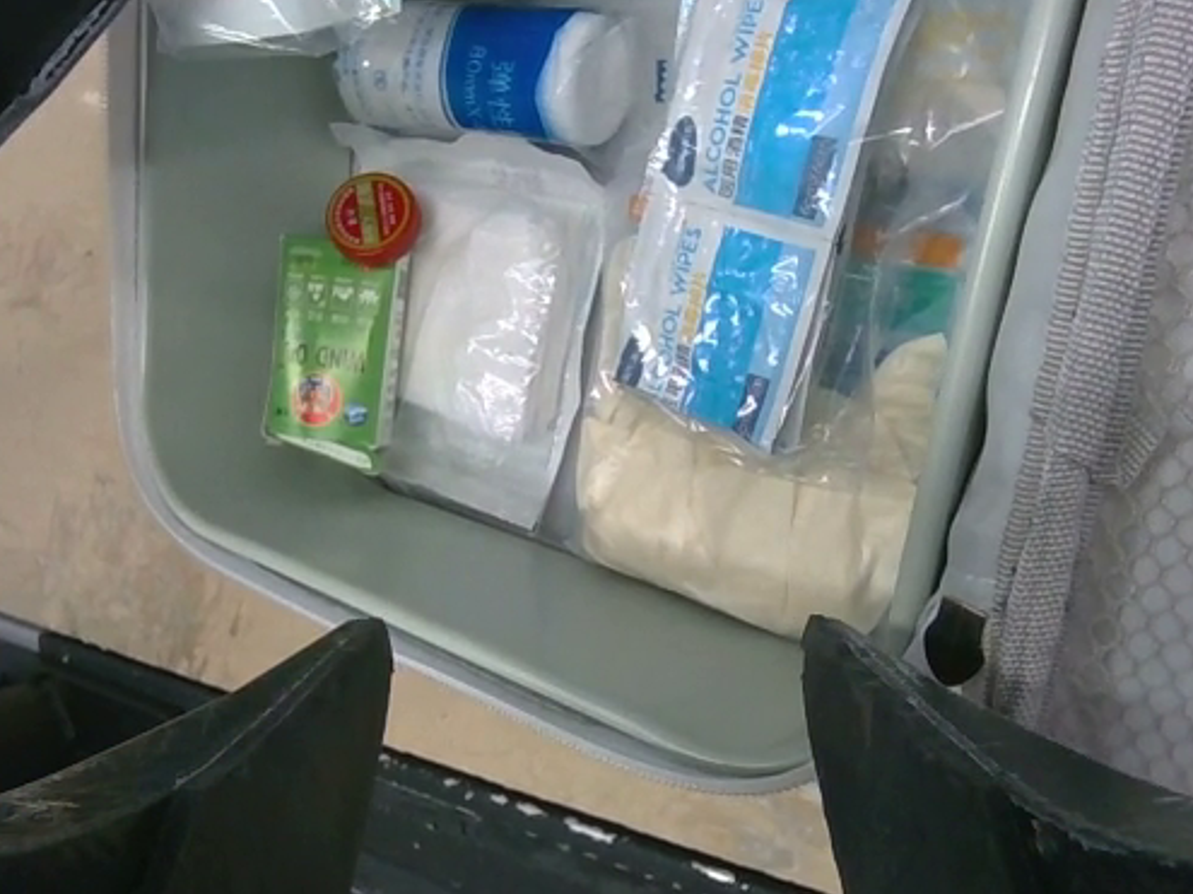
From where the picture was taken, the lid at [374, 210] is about 26 centimeters away.
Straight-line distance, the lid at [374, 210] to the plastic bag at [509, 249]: 4 centimeters.
